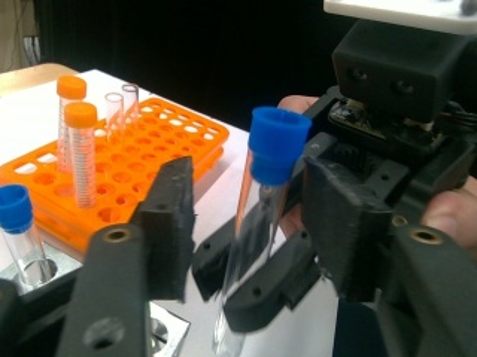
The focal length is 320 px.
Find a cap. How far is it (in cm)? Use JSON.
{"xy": [278, 133], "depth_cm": 8.2}
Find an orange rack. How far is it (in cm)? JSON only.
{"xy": [170, 134], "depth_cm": 37.3}
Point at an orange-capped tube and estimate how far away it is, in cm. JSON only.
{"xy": [81, 112], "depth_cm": 21.0}
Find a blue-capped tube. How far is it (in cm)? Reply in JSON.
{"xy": [266, 188], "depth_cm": 8.9}
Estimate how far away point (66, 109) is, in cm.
21.0
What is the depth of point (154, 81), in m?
1.300
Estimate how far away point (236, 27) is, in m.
1.055
